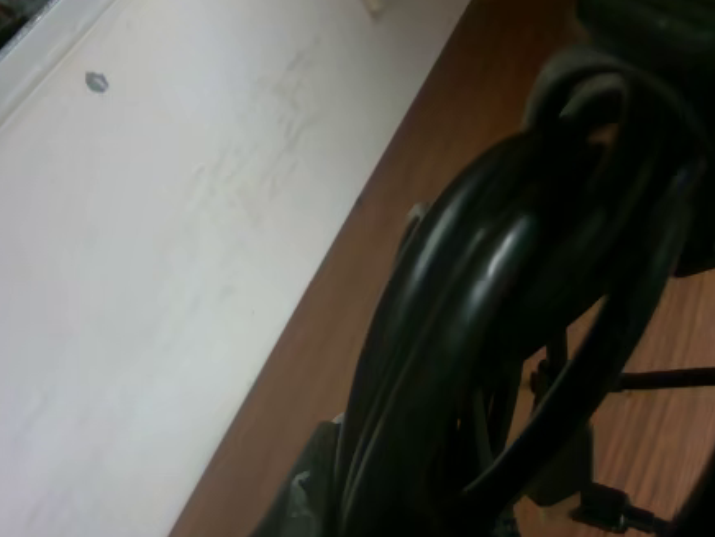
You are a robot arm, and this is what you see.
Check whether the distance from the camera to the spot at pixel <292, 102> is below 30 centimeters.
Nope

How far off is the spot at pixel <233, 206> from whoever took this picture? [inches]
Approximately 23.5 inches

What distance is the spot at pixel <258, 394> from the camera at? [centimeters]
Approximately 63.3 centimeters

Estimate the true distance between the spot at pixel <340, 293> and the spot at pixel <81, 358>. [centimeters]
Approximately 29.0 centimeters

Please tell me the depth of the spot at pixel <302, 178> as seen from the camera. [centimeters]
Approximately 66.5 centimeters

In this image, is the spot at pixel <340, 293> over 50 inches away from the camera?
Nope

